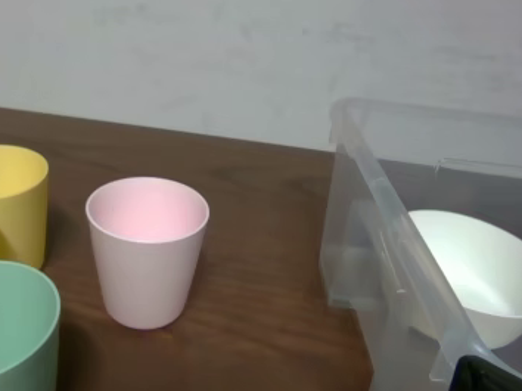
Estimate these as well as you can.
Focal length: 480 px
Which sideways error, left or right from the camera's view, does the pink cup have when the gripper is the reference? left
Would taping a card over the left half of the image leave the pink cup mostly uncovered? no
